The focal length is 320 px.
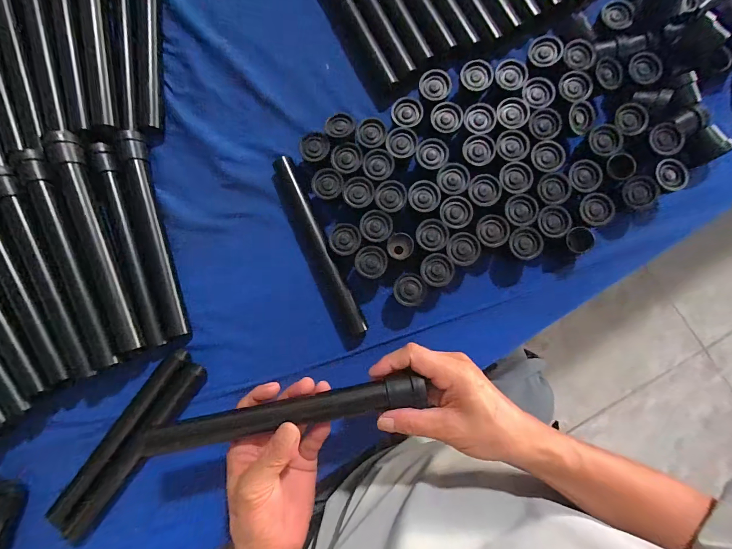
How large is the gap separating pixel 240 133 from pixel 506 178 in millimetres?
321

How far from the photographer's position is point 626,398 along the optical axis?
100.3cm

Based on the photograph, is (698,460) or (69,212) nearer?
(69,212)

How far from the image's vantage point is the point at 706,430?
98.2cm

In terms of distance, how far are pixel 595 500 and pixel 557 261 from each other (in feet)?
0.742

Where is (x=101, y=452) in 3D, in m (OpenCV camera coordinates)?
(-0.292, 0.196, 0.355)

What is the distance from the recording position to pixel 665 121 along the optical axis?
1.110 feet

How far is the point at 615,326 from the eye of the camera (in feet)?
3.329

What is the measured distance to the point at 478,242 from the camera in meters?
0.345

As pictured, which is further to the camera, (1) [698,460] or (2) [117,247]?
(1) [698,460]

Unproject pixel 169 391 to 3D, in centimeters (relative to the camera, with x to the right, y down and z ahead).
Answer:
(-22.3, 13.3, 36.5)

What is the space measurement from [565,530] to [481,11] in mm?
520

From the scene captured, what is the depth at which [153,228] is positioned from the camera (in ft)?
1.233

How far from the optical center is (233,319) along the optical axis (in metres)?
0.388

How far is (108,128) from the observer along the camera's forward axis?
37.2 cm

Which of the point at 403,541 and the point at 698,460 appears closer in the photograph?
the point at 403,541

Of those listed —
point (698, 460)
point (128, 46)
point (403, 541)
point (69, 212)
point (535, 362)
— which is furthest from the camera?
point (698, 460)

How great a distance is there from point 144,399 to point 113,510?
124mm

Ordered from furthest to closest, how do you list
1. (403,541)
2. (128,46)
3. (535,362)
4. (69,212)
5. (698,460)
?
(698,460), (535,362), (128,46), (69,212), (403,541)

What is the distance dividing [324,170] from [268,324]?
0.192 metres

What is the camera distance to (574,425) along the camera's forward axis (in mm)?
988

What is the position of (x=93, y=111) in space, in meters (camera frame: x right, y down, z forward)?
(-0.311, -0.186, 0.367)

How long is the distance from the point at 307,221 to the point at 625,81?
0.380m
